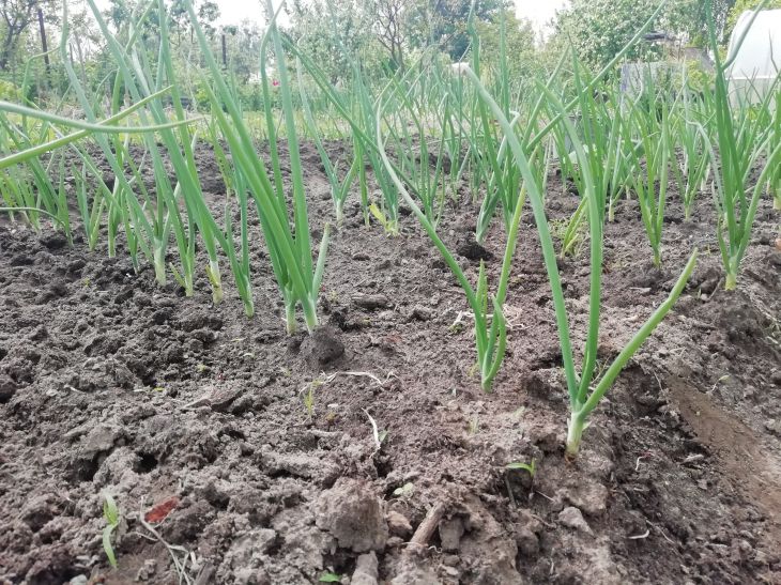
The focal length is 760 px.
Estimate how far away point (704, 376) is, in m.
0.812
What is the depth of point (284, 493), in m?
0.565
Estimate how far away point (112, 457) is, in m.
0.605
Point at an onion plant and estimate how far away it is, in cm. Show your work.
Location: (588, 375)
Opposite edges: (540, 87), (576, 452)
Span in pixels = √((576 − 540)² + (452 − 87)²) = 367 px
Real span ≈ 27.0 cm
Distance = focal length × real span / span in pixels = 760 × 27.0 / 367 = 55.9 cm
